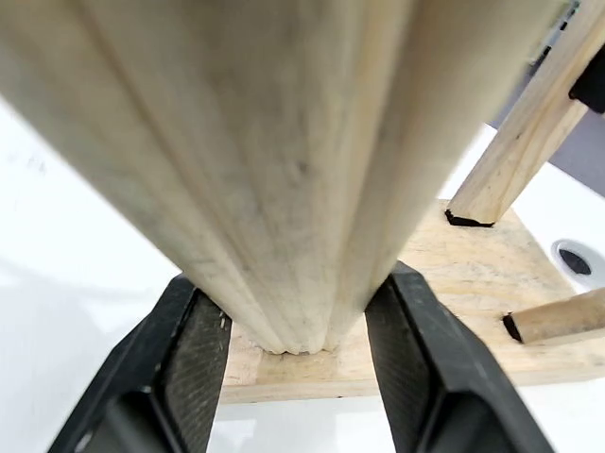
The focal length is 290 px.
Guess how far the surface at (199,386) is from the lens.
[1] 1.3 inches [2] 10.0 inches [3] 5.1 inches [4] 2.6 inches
[4] 2.6 inches
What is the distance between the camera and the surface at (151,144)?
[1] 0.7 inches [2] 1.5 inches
[2] 1.5 inches
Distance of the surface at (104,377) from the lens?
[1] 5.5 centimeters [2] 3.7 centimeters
[1] 5.5 centimeters
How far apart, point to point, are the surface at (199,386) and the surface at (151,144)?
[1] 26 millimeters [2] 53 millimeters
[2] 53 millimeters
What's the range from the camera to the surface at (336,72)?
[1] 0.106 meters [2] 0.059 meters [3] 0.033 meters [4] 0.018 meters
[3] 0.033 meters
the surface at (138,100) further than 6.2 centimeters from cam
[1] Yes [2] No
[2] No
